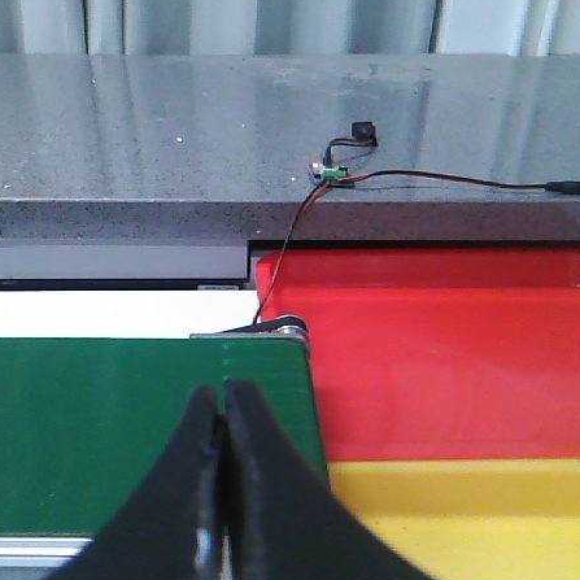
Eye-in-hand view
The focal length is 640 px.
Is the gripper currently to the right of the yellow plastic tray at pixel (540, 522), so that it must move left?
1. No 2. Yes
1.
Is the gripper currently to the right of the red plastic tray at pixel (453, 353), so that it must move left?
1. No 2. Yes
1.
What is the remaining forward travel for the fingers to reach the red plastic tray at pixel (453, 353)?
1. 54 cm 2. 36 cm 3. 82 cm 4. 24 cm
2.
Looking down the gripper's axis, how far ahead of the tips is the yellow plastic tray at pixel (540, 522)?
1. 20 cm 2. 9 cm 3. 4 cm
1.
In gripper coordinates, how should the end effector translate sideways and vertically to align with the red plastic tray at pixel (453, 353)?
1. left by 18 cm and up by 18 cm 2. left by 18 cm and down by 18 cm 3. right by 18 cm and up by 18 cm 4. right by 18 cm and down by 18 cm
4.
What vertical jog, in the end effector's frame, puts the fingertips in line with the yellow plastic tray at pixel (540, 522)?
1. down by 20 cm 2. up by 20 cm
1.
